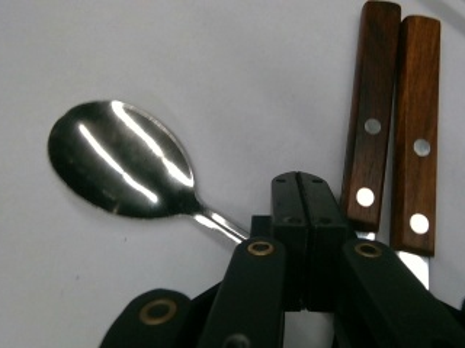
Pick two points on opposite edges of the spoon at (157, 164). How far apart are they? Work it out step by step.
True size ~ 3.1 cm
Edges: (132, 216), (172, 136)
Apparent size = sqrt((172 - 132)**2 + (216 - 136)**2) = 89 px
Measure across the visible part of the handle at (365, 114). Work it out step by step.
True size ~ 1.4 cm
Edges: (351, 113), (390, 118)
Apparent size = sqrt((390 - 351)**2 + (118 - 113)**2) = 39 px
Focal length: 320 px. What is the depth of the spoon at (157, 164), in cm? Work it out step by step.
Distance = focal length * true size / apparent size = 320 * 3.1 / 89 = 11.1 cm
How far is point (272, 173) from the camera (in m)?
0.11
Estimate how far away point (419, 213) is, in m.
0.10
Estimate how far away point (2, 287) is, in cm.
9.7
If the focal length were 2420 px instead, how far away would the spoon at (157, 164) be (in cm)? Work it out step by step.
Distance = focal length * true size / apparent size = 2420 * 3.1 / 89 = 84.3 cm
